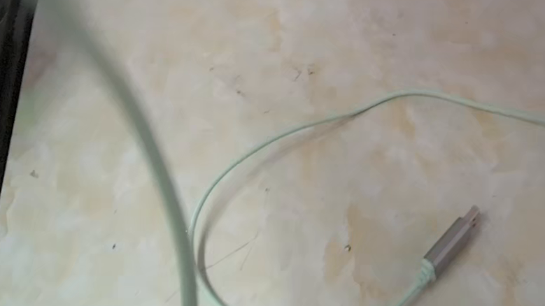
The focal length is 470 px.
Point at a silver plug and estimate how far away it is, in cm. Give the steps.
Pixel: (453, 239)
Opposite edges: (432, 265), (479, 211)
Size in pixels = √((479 − 432)² + (265 − 211)²) = 72 px
True size ≈ 4.4 cm
Depth = focal length × true size ÷ size in pixels = 470 × 4.4 ÷ 72 = 28.7 cm
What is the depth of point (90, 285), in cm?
29.2
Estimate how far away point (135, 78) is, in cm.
39.4
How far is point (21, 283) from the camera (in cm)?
29.8
